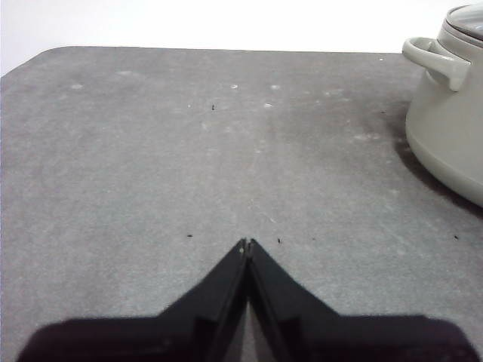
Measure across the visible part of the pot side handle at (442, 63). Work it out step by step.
Real size ≈ 6.3 cm
Edges: (406, 40), (464, 78)
Apparent size = √((464 − 406)² + (78 − 40)²) = 69 px
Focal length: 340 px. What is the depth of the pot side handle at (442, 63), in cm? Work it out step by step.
Depth = focal length × real size ÷ apparent size = 340 × 6.3 ÷ 69 = 31.0 cm
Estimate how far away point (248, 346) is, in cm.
21.1
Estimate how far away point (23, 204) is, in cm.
30.7
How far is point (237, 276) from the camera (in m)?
0.100
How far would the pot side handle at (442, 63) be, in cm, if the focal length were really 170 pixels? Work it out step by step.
Depth = focal length × real size ÷ apparent size = 170 × 6.3 ÷ 69 = 15.5 cm
